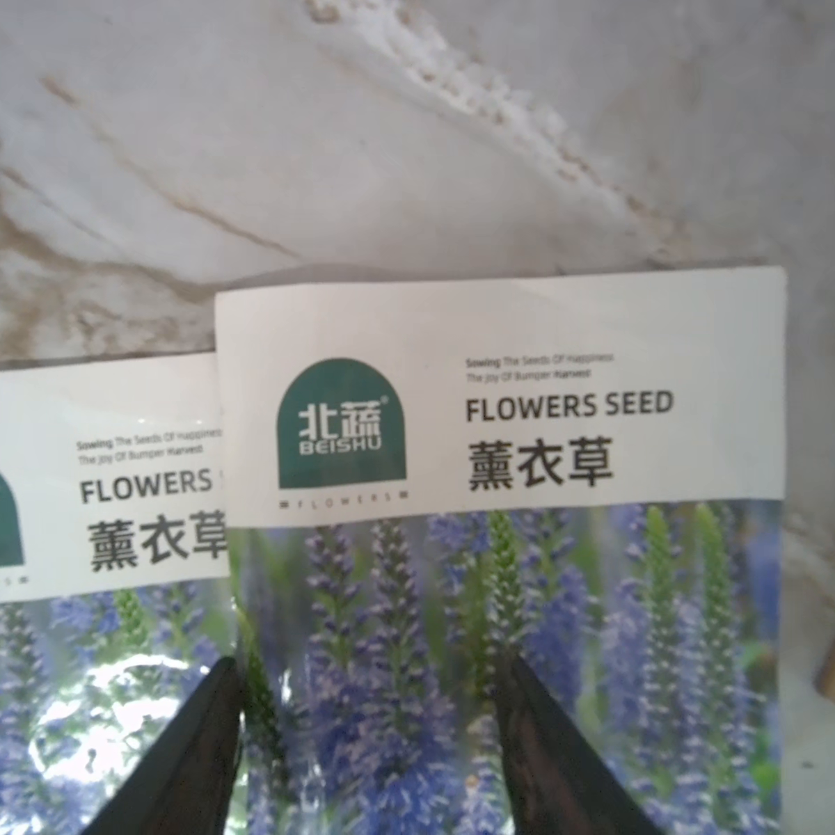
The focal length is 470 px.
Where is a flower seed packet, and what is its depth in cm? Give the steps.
Position in the image: (507, 454)
Edges: (233, 553), (778, 550)
Size in pixels = sqrt((778 - 233)^2 + (553 - 550)^2) = 545 px
Real size: about 11.1 cm
Depth = focal length * real size / size in pixels = 470 * 11.1 / 545 = 9.6 cm
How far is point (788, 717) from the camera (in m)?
0.097
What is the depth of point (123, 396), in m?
0.094
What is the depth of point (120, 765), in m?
0.097
